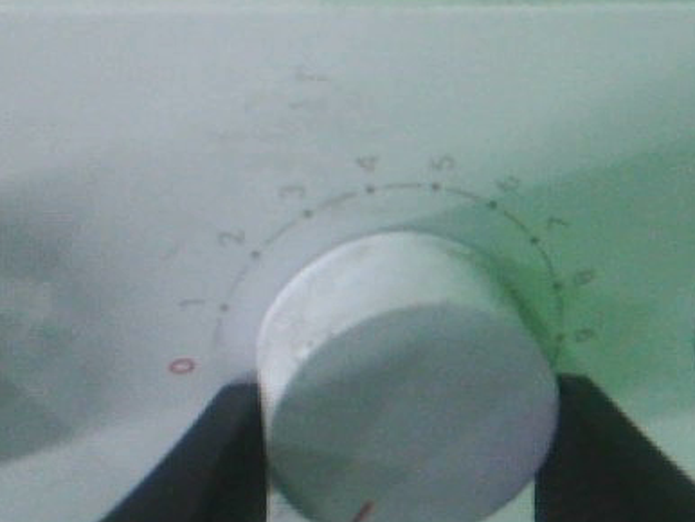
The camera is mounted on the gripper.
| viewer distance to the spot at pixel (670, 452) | 14.2 cm |
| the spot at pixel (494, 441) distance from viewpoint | 10.7 cm |
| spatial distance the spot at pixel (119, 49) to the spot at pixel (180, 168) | 1.5 cm |
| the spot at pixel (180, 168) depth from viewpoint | 10.4 cm |
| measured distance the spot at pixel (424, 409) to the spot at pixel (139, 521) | 3.4 cm |
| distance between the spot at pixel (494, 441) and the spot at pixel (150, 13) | 6.2 cm |
